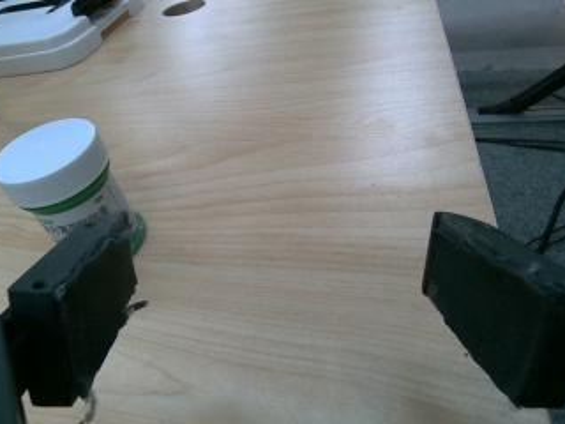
depth to the surface at 465,53:
58.0 in
lens-to-surface at 196,368 distance:
4.9 in
true distance the surface at 196,368 to the surface at 465,53:
64.8 in
spatial distance the surface at 528,129 to the surface at 278,234:
48.0 in
straight-line distance the surface at 392,149 to the surface at 6,41:
14.2 in
camera range to the surface at 528,129:
44.7 in
sensor-to-surface at 392,149 distance:
7.5 in
the surface at 278,234 vs the surface at 6,41 farther:
the surface at 6,41
